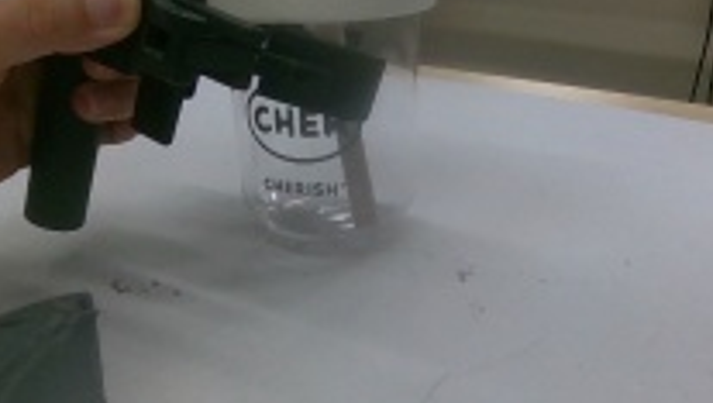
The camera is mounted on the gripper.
Find the distance between point (308, 191) and point (56, 32). Answer in m.
Answer:
0.104
Tell me the distance between point (380, 122) and the upright jar at (301, 170). Answer in m.
Answer:
0.035
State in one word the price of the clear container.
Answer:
Unknown
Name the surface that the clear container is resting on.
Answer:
A white tabletop
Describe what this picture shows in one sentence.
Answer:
A hand holds a black tool in front of a clear plastic container with black lettering, which stands on a white tabletop.
Quick sanity check: the upright jar at (301, 170) more than 0.55 m out from the camera?
Answer:
No.
